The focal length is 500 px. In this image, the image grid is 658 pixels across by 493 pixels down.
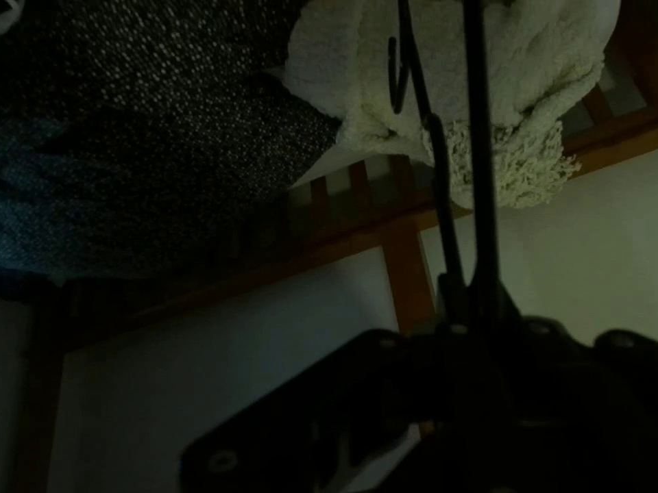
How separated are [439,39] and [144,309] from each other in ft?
2.909

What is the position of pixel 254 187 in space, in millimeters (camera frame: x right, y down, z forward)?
(-130, -104, 910)

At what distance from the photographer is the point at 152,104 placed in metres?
0.664

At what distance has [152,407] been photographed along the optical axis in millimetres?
1135

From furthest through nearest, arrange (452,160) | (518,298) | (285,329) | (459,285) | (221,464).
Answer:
(285,329), (518,298), (452,160), (459,285), (221,464)

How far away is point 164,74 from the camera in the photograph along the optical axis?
2.096 feet

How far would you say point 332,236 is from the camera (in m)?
1.038

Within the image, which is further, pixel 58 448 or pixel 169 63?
pixel 58 448

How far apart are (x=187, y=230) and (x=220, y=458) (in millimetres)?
907

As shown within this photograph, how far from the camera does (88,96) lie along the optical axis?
63.6cm

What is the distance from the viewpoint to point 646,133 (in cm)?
83.0

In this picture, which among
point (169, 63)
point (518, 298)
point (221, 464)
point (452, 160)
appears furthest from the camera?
point (518, 298)

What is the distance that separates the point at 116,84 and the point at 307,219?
1.980 feet

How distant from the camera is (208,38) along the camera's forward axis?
633 mm

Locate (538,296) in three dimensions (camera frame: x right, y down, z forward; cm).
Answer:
(37.9, 9.1, 88.1)

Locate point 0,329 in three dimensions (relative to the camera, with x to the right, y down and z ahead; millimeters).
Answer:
(-757, 194, 1240)

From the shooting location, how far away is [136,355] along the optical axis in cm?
120.0

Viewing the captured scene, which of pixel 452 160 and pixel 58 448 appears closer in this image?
pixel 452 160

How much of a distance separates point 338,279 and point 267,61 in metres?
0.494

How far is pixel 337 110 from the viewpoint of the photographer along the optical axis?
2.199 feet

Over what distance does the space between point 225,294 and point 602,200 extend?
0.787m

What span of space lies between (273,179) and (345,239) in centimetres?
20.1
